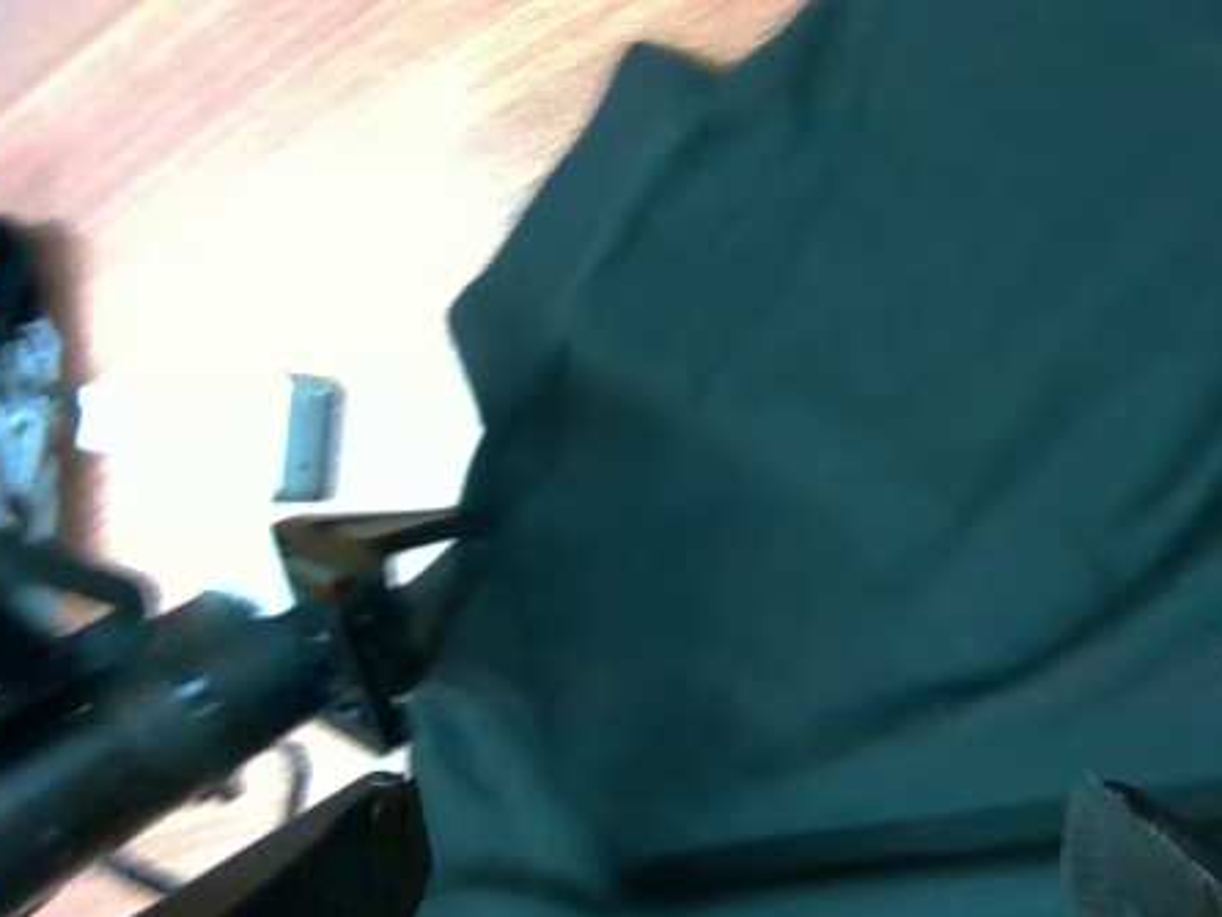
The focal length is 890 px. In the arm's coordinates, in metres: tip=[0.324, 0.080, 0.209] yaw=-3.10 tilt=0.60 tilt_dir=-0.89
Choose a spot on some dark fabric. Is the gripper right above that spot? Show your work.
Dark fabric: at (1042, 330)
Spot straight below the gripper: (996, 621)
Error right in the image ≈ 0.015 m
Error up in the image ≈ 0.096 m
Image right, in the arm's axes = (cos(yaw), sin(yaw)) = (cos(-3.10), sin(-3.10)) = (-0.999, -0.042)
Image up, in the arm's axes = (-sin(yaw), cos(yaw)) = (0.042, -0.999)
Move = error right × image right + error up × image up = 0.015 × (-0.999, -0.042) + 0.096 × (0.042, -0.999) = (-0.011, -0.097) m
Goal = tip + move = (0.324, 0.080) + (-0.011, -0.097) = (0.313, -0.017) m
Distance to move = √((-0.011)² + (-0.097)²) = 0.098 m
Lined up (within 0.02 m)? 0.098 ≥ 0.02, so no
